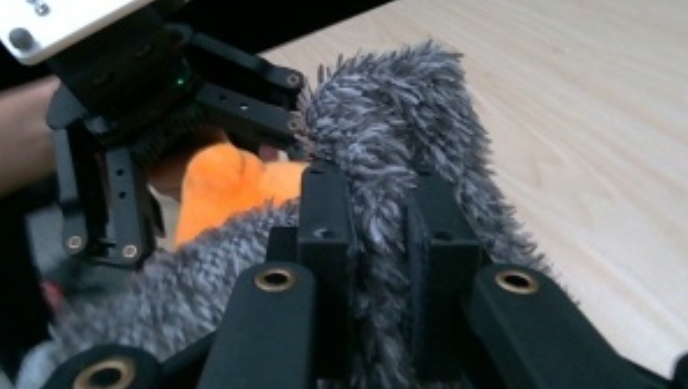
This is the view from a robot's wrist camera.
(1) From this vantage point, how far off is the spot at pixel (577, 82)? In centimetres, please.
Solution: Approximately 35.8 cm
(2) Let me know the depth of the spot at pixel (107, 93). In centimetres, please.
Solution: Approximately 19.6 cm
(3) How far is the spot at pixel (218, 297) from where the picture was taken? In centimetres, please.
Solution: Approximately 8.7 cm
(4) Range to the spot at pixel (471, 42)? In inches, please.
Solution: Approximately 17.4 in
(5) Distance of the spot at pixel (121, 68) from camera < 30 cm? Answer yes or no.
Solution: Yes
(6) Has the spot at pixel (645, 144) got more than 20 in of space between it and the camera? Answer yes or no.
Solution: No
